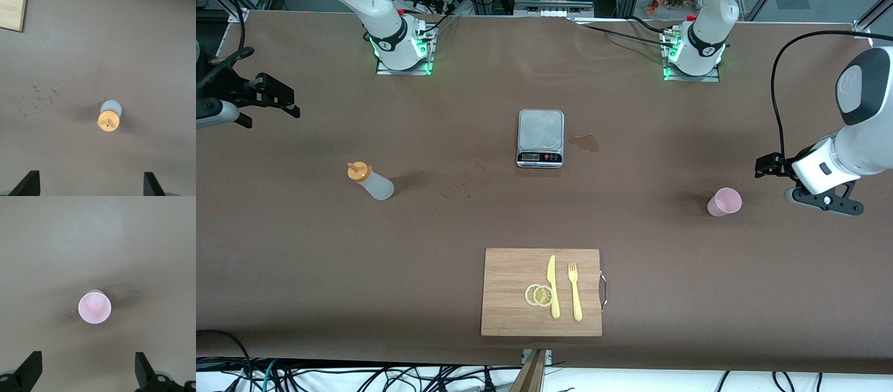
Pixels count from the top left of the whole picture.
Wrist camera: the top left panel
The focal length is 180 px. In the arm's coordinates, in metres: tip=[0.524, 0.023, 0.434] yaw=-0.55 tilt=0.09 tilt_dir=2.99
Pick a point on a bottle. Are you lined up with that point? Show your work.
Bottle: pixel (110, 116)
Where the gripper would land: (108, 118)
Gap right in the image: about 0.005 m
Gap up in the image: about 0.004 m
Image right, in the arm's axes = (cos(yaw), sin(yaw)) = (cos(-0.55), sin(-0.55)) = (0.853, -0.523)
Image up, in the arm's axes = (-sin(yaw), cos(yaw)) = (0.523, 0.853)
Move = gap right * image right + gap up * image up = 0.005 * (0.853, -0.523) + 0.004 * (0.523, 0.853) = (0.006, 0.001) m
Goal = tip + move = (0.524, 0.023) + (0.006, 0.001) = (0.530, 0.024) m
Distance to move = sqrt(0.006^2 + 0.001^2) = 0.006 m
Lined up (within 0.02 m)? 0.006 < 0.02, so yes
